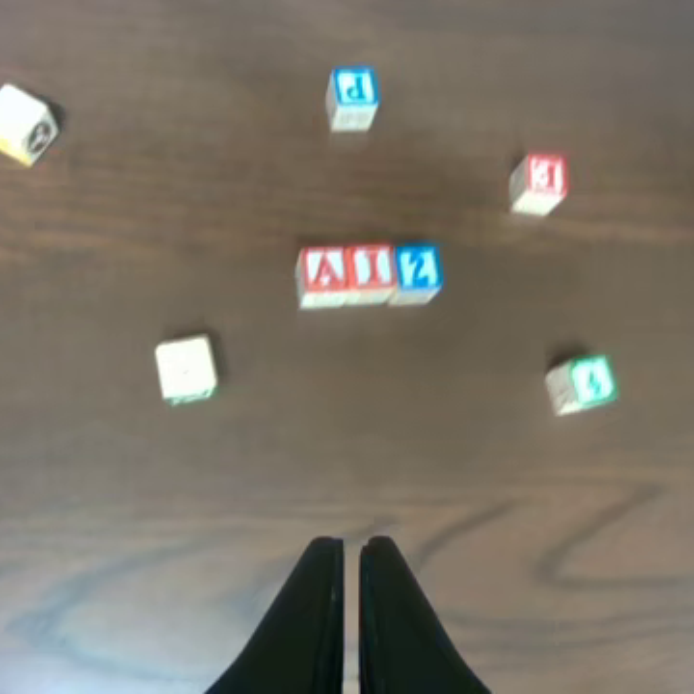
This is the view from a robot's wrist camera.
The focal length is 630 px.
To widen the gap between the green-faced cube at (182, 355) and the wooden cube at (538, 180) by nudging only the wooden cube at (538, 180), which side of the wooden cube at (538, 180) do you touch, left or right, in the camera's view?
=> left
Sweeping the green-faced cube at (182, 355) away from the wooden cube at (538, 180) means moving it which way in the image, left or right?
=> left
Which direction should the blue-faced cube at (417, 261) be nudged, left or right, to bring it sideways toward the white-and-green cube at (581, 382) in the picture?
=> right
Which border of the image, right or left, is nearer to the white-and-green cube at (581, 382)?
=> right
